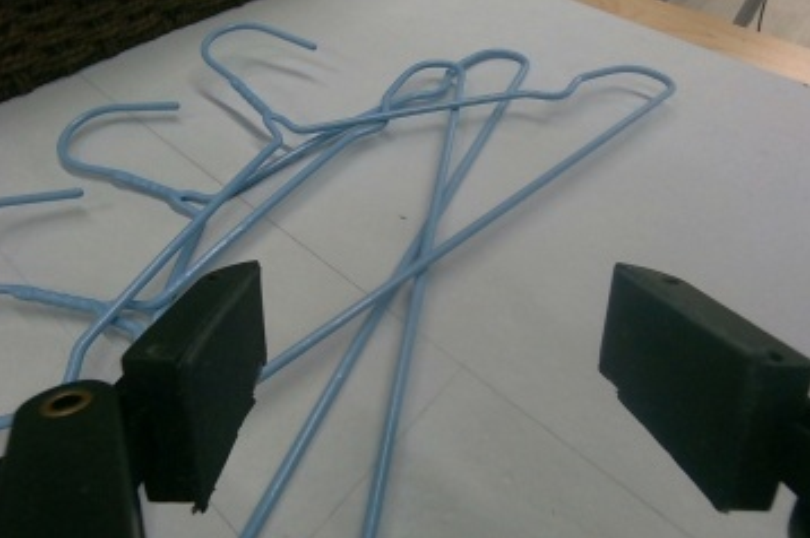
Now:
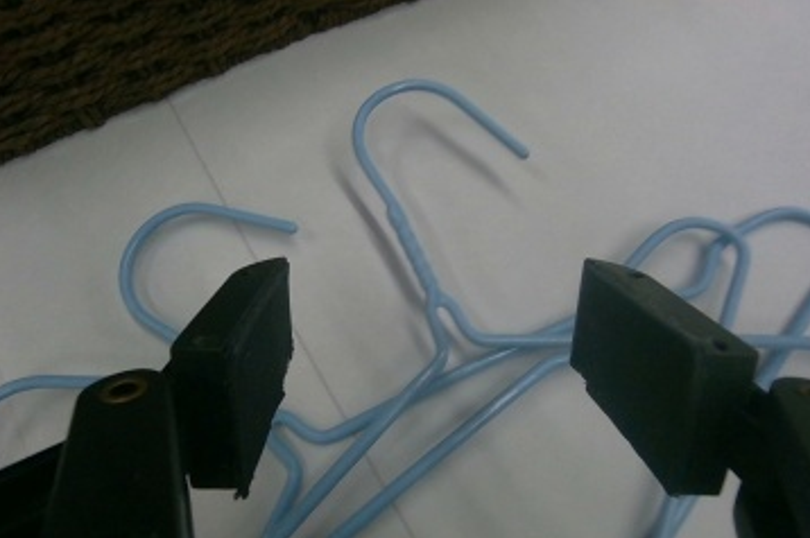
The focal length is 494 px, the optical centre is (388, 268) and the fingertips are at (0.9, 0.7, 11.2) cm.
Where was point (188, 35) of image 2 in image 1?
[87, 22]
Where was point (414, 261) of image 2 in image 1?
[252, 101]
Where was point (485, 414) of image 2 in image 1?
[314, 165]
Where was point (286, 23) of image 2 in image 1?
[154, 18]
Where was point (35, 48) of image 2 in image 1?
out of view
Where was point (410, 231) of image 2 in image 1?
[247, 88]
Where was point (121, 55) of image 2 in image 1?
[40, 34]
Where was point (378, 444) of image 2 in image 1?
[247, 190]
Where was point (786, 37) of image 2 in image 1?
out of view
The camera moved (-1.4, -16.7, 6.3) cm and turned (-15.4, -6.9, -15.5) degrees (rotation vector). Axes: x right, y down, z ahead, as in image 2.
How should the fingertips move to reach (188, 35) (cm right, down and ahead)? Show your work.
Same point in image 1: (87, 22)
Lens distortion: small
Corrected for the turn = (87, 22) rotated by (15.4, 6.9, 15.5) degrees = (214, -231)
Parallax in y = -231 − 35 = -266 px
Pixels from centre = -231 − 268 = -499 px
Depth = (focal length × move down − pixels from centre × move ahead) / parallax = (494 × (-16.7) − (-499) × 6.3) / (-266) = (-8249.8 − (-3143.7)) / (-266) = -5106.1 / (-266) = 19.2 cm
Right of the camera = (x − centre x) × depth / focal length = (188 − 388) × 19.2 / 494 = -7.8 cm
Down from the camera = (y − centre y) × depth / focal length = (35 − 268) × 19.2 / 494 = -9.1 cm
Offset = (right, down, depth) − fingertips = (-7.8, -9.1, 19.2) − (0.9, 0.7, 11.2) = (-8.7, -9.8, 8.0) cm
Between the fingers? no
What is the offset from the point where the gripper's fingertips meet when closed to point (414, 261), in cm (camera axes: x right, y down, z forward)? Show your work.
Same point in image 1: (252, 101)
Lens distortion: small
Corrected for the turn = (252, 101) rotated by (15.4, 6.9, 15.5) degrees = (373, -87)
Parallax in y = -87 − 261 = -348 px
Pixels from centre = -87 − 268 = -355 px
Depth = (focal length × move down − pixels from centre × move ahead) / parallax = (494 × (-16.7) − (-355) × 6.3) / (-348) = (-8249.8 − (-2236.5)) / (-348) = -6013.3 / (-348) = 17.3 cm
Right of the camera = (x − centre x) × depth / focal length = (414 − 388) × 17.3 / 494 = 0.9 cm
Down from the camera = (y − centre y) × depth / focal length = (261 − 268) × 17.3 / 494 = -0.2 cm
Offset = (right, down, depth) − fingertips = (0.9, -0.2, 17.3) − (0.9, 0.7, 11.2) = (0.0, -0.9, 6.1) cm
Between the fingers? no
